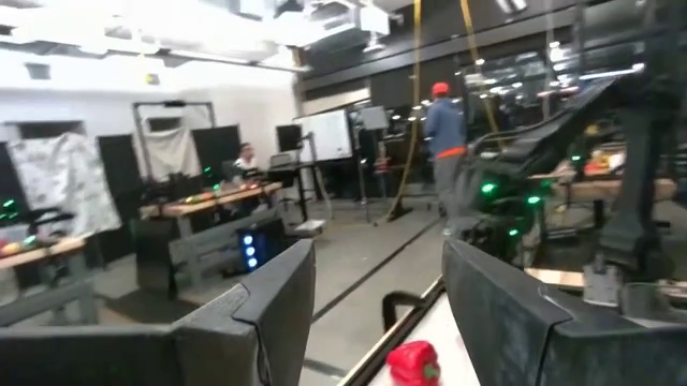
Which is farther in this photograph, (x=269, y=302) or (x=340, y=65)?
(x=340, y=65)

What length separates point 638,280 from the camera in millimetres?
622

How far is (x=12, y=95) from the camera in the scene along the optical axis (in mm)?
3508

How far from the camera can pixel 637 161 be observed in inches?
23.33

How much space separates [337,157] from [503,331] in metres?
4.399

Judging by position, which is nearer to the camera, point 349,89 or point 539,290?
point 539,290

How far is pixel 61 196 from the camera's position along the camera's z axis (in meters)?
2.859

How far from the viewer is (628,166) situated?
606 millimetres

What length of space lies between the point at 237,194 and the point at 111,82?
233.4cm

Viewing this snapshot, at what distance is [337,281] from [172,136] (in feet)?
8.803

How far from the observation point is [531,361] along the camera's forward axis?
0.063 metres

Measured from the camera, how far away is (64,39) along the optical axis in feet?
11.981

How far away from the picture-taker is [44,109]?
3660mm

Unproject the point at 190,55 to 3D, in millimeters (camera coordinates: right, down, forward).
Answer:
(-1999, -1808, 4414)

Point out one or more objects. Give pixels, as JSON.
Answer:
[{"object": "table", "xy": [432, 341]}]

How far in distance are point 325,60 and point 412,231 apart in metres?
2.959

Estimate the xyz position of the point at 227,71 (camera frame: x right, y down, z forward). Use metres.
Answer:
(-1.732, -1.811, 5.002)

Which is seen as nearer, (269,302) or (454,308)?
(269,302)
